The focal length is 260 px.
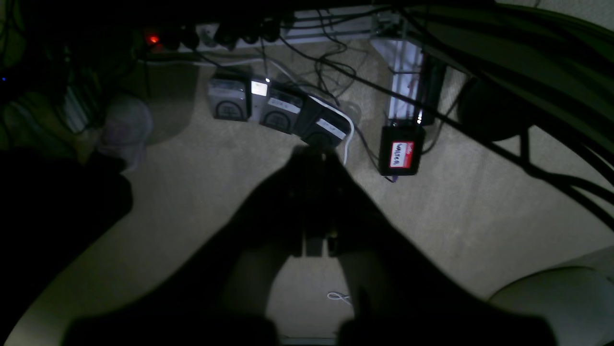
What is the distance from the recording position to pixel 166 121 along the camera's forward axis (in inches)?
26.08

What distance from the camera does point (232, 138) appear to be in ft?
2.246
